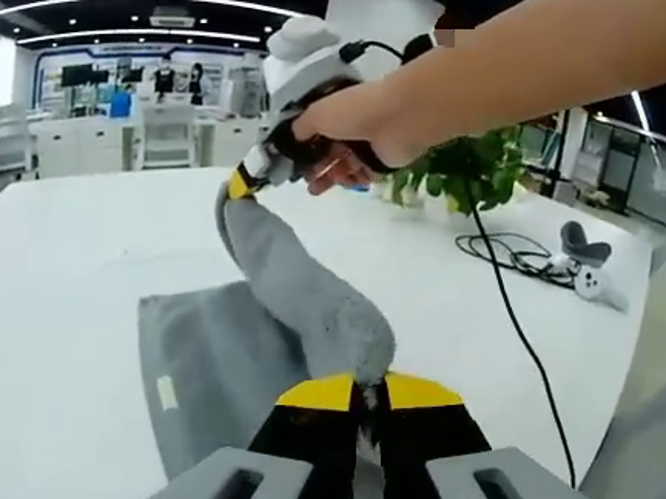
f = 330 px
Of the grey towel @ (216, 365) and the point at (589, 123), the shallower in depth is the grey towel @ (216, 365).
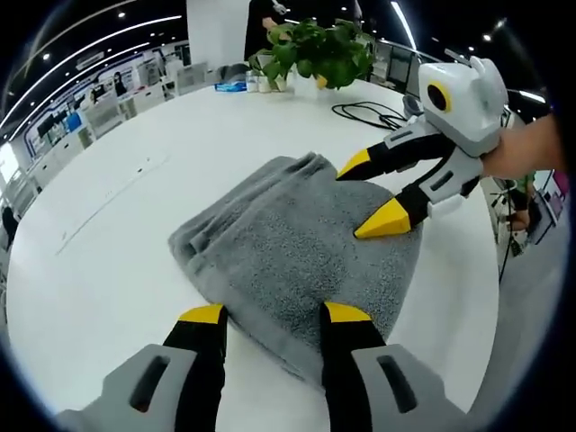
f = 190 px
Of the point at (271, 354) and the point at (393, 99), the shallower in depth is the point at (271, 354).
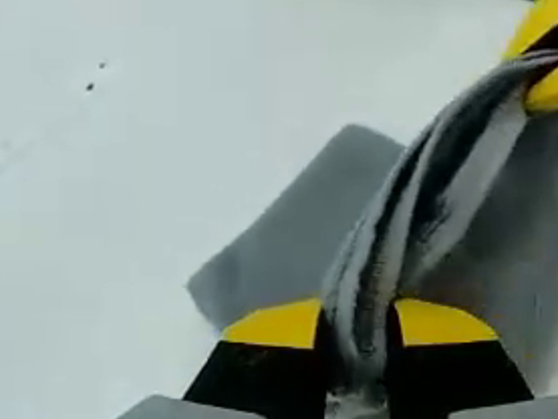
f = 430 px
Of the white desk @ (87, 121) and the point at (528, 53), the shallower in depth is the point at (528, 53).
